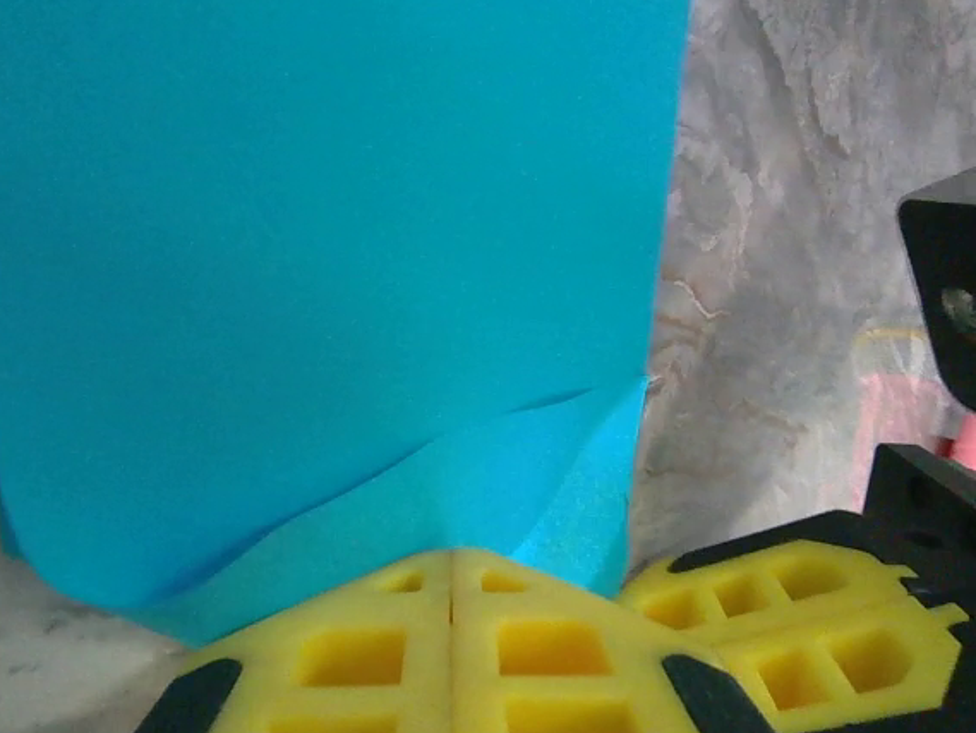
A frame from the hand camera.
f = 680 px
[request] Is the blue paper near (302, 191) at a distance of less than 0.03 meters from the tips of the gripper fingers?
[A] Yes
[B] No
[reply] [B]
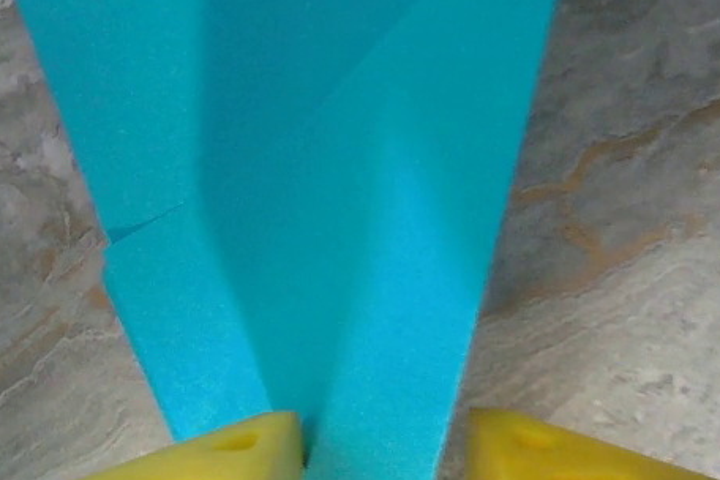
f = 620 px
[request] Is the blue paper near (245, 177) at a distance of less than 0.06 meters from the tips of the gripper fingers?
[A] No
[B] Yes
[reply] [B]
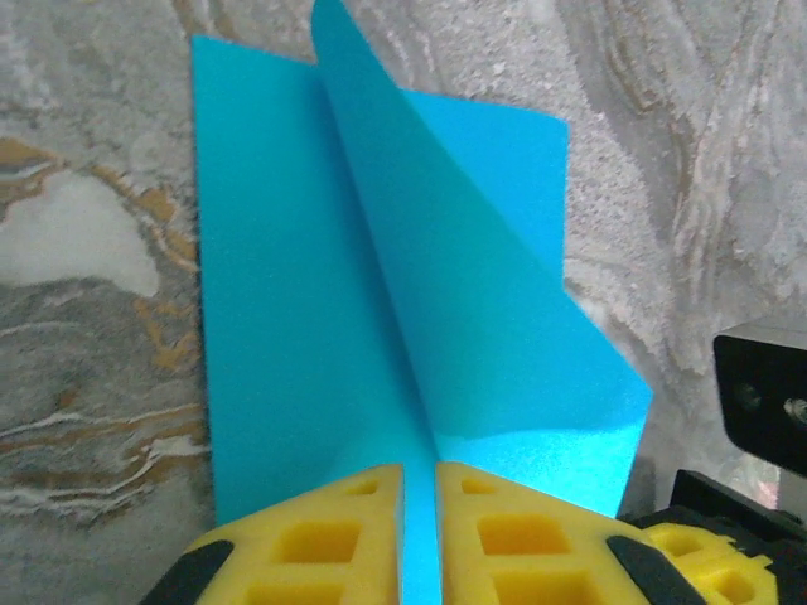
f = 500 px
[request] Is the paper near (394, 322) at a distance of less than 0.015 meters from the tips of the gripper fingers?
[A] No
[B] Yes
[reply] [A]
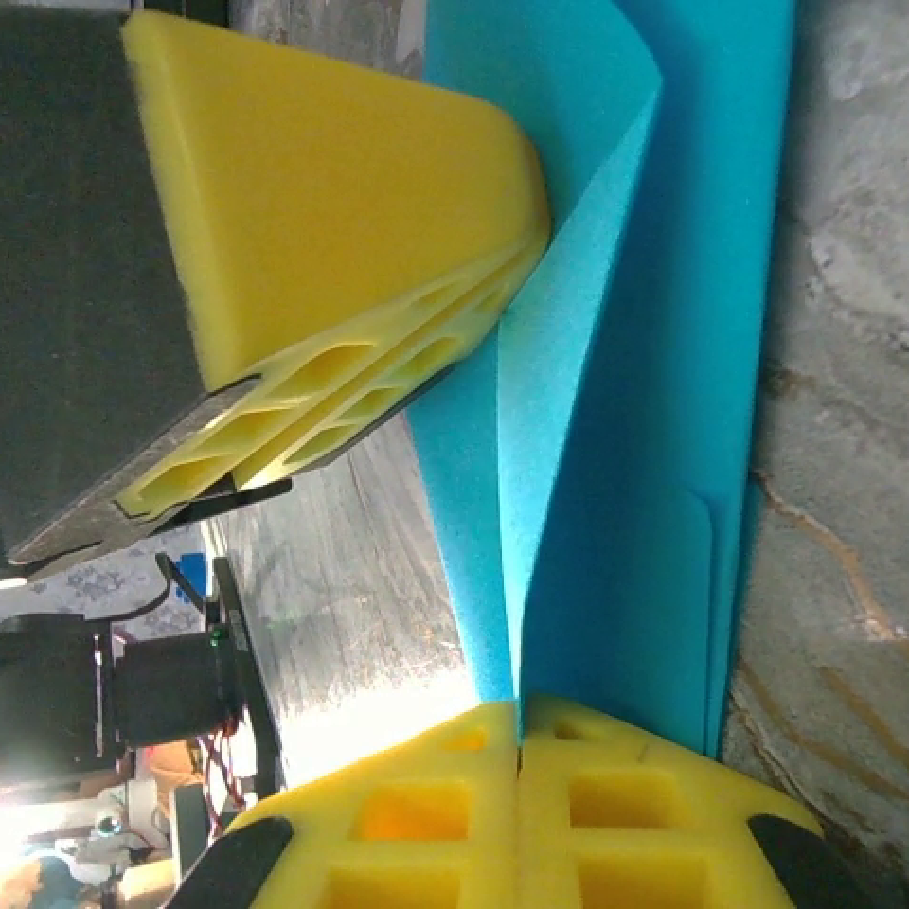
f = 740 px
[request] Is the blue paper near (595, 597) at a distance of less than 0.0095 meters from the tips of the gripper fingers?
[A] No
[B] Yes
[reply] [A]
